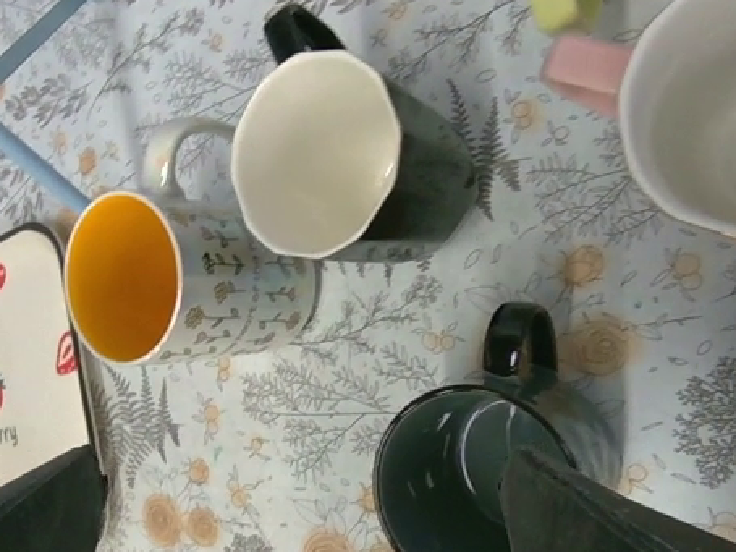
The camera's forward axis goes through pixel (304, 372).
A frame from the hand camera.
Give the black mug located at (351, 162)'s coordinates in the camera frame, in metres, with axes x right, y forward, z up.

(0.021, 0.303, 0.091)

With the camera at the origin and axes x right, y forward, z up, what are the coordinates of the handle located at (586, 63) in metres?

(0.095, 0.234, 0.104)

